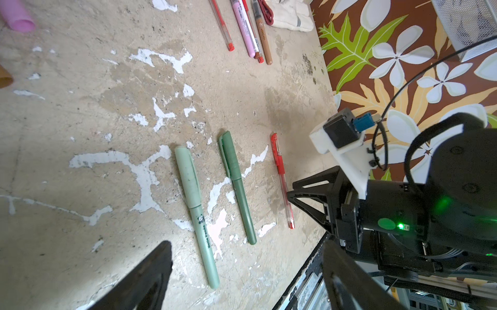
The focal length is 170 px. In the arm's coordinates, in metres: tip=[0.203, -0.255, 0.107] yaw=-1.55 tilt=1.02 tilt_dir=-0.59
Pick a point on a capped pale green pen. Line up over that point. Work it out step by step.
Capped pale green pen: pixel (195, 209)
Going straight down, the gripper lands at: (172, 237)
Gap right in the image: about 0.014 m
Gap up in the image: about 0.023 m
Image right, in the arm's axes = (cos(yaw), sin(yaw)) = (cos(-1.55), sin(-1.55)) = (0.021, -1.000)
Image up, in the arm's axes = (-sin(yaw), cos(yaw)) = (1.000, 0.021)
Move = gap right * image right + gap up * image up = 0.014 * (0.021, -1.000) + 0.023 * (1.000, 0.021) = (0.023, -0.014) m
Goal = tip + move = (0.203, -0.255) + (0.023, -0.014) = (0.226, -0.269) m
Length of the move = sqrt(0.023^2 + (-0.014)^2) = 0.027 m
Lined up already (within 0.02 m)? 0.027 >= 0.02, so no
